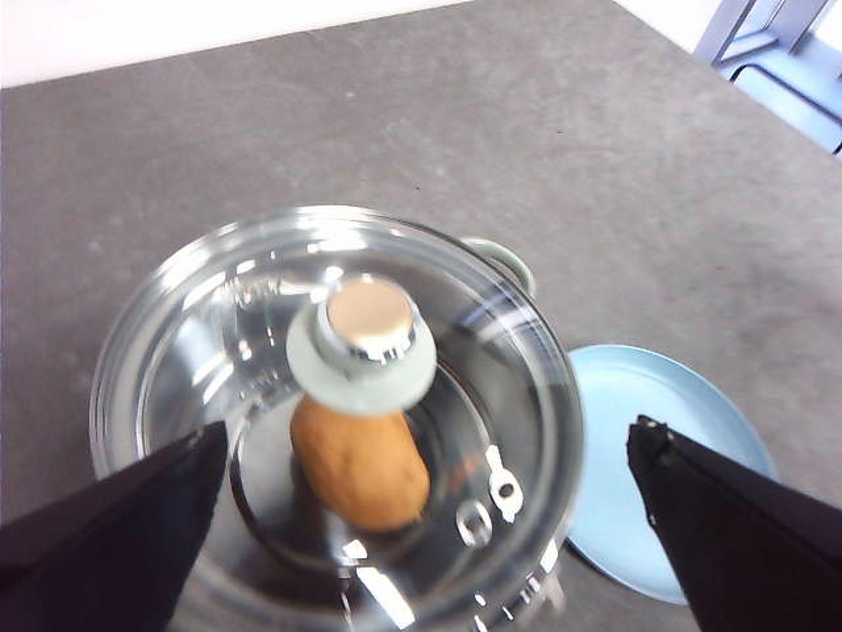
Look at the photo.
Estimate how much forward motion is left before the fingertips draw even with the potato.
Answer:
approx. 15.4 cm
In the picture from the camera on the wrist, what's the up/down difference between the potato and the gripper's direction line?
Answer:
down: 11.3 cm
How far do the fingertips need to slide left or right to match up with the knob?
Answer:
left: 3.0 cm
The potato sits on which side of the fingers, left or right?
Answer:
left
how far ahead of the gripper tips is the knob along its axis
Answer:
approx. 12.3 cm
